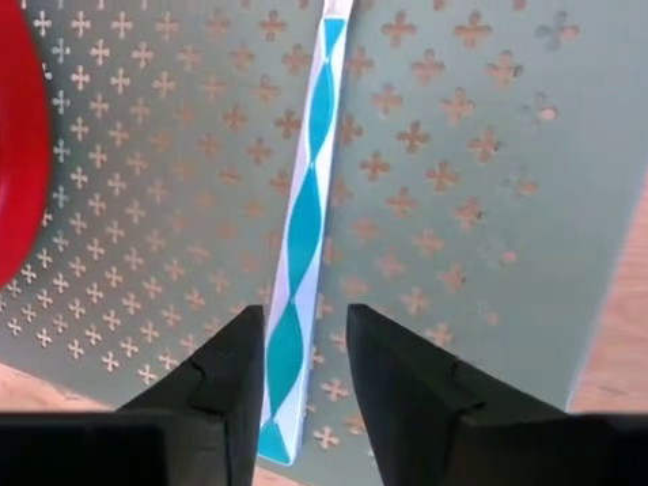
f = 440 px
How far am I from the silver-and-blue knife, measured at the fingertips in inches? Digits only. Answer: 1.2
